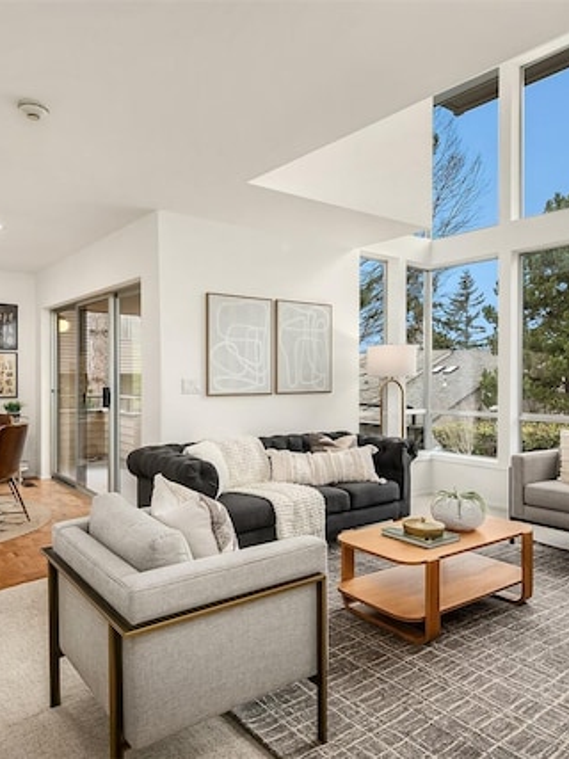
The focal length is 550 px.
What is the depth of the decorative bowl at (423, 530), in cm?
290.6
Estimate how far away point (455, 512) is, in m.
3.064
